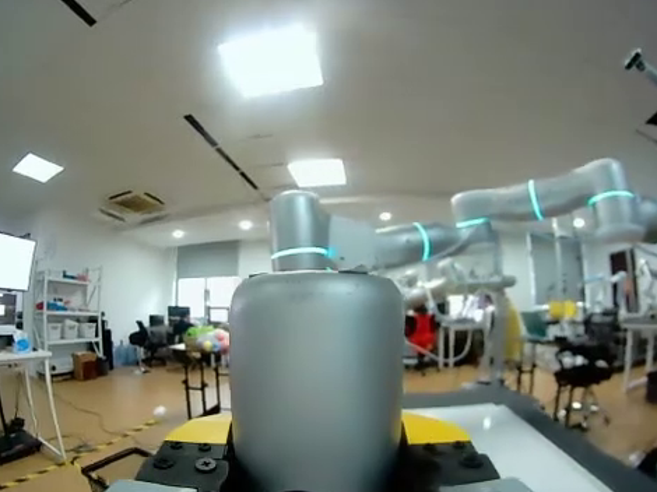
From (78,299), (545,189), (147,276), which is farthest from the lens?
(147,276)

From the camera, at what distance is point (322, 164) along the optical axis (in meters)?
3.23

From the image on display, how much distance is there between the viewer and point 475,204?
0.69 m

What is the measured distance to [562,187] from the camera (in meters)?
0.52

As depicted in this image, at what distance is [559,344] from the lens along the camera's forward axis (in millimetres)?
1507

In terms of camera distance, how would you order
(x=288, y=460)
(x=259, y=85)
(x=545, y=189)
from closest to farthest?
(x=288, y=460) → (x=545, y=189) → (x=259, y=85)

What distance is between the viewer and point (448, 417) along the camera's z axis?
20.41 inches

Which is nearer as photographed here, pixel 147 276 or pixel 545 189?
pixel 545 189

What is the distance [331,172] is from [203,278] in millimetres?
3437

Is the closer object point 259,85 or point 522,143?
point 259,85

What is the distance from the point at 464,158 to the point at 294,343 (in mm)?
3474

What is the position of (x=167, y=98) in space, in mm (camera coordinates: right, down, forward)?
(-1249, -1224, 1895)

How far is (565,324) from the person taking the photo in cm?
325.2

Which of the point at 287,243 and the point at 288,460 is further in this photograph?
the point at 287,243

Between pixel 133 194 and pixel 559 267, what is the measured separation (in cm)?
648.5

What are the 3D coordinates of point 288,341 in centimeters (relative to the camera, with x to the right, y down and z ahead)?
(-1.0, 2.4, 7.1)

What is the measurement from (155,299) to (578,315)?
294.40 inches

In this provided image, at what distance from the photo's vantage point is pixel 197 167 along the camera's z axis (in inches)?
119.38

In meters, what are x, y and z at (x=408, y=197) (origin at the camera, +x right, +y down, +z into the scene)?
(1.119, -0.695, 4.029)

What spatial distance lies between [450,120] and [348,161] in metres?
1.22

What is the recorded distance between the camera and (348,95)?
7.094 feet

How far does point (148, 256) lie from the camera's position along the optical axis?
499.7cm
